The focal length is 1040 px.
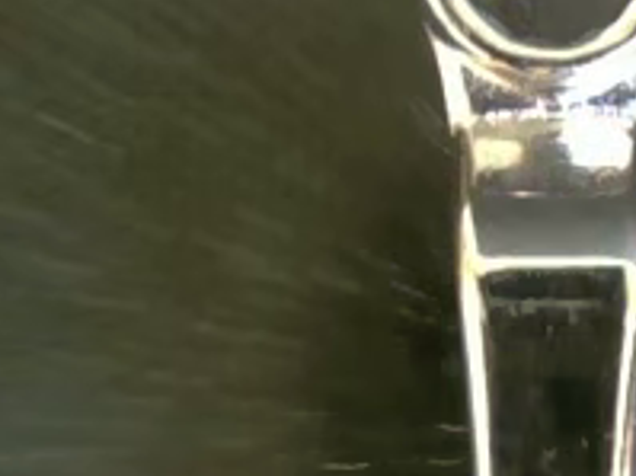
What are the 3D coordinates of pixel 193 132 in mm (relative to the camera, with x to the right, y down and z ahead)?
(-16, -13, 144)

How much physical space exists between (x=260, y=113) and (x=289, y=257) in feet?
0.063

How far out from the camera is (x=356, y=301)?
0.461 feet

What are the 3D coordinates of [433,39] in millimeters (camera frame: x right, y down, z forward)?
(15, -25, 137)

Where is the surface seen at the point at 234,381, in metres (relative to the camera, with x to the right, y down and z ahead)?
(-0.011, 0.020, 0.143)

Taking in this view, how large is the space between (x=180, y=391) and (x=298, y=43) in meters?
0.049

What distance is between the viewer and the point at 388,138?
14.0cm

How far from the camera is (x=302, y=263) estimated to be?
14.2cm

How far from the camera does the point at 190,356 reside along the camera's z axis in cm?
14.4

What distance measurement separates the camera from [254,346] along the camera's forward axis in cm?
14.3

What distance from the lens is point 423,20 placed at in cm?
13.9

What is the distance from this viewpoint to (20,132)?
14.8cm

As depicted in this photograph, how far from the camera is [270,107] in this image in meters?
0.143

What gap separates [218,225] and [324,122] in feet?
0.064

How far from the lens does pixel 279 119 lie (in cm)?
14.3

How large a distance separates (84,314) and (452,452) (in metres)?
0.052
